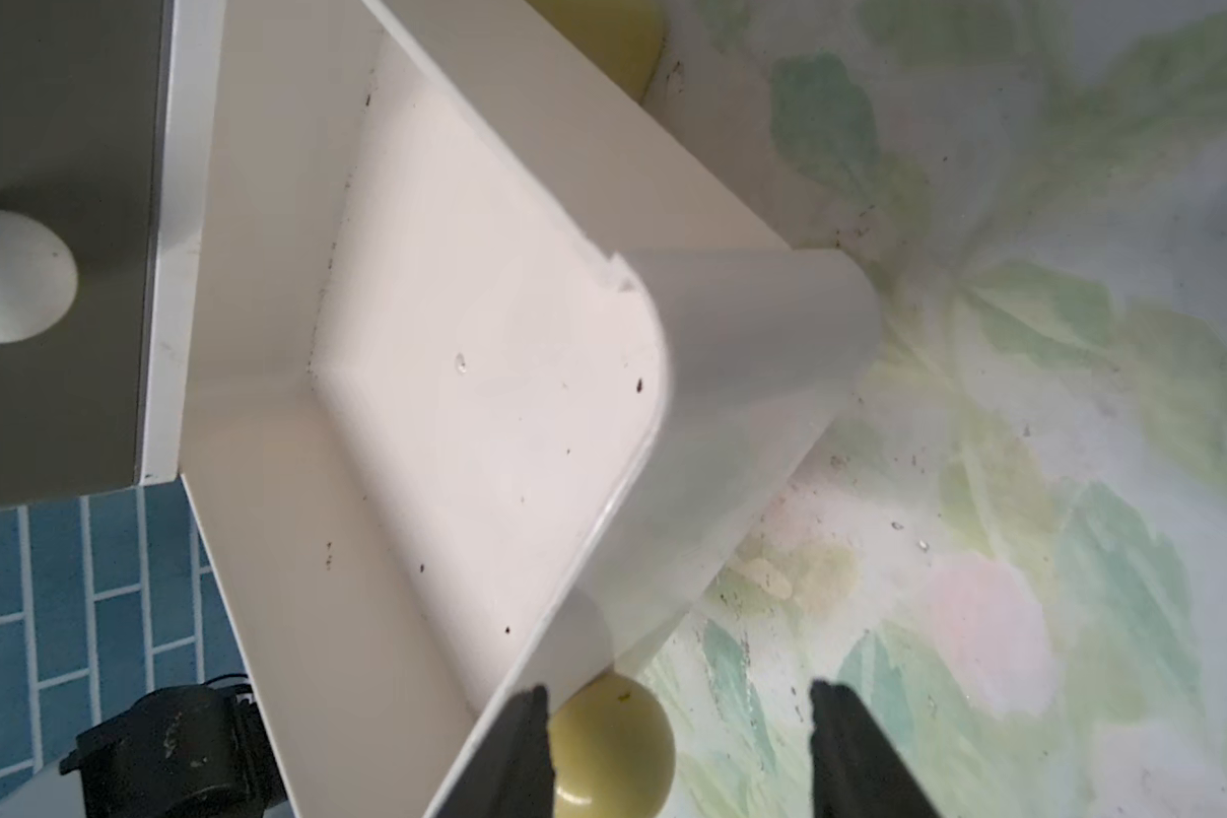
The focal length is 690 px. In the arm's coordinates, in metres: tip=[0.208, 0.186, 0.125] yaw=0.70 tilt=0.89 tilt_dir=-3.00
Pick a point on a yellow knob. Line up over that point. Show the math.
Yellow knob: at (610, 757)
Where the gripper would land: (996, 529)
Gap right in the image ≈ -0.033 m
Gap up in the image ≈ -0.028 m
Image right, in the arm's axes = (cos(yaw), sin(yaw)) = (cos(0.70), sin(0.70)) = (0.765, 0.644)
Image up, in the arm's axes = (-sin(yaw), cos(yaw)) = (-0.644, 0.765)
Move = gap right · image right + gap up · image up = -0.033 · (0.765, 0.644) + (-0.028) · (-0.644, 0.765) = (-0.007, -0.043) m
New position = tip + move = (0.208, 0.186) + (-0.007, -0.043) = (0.201, 0.143) m
Length of the move = √((-0.007)² + (-0.043)²) = 0.044 m
Lined up already (within 0.02 m)? 0.044 ≥ 0.02, so no
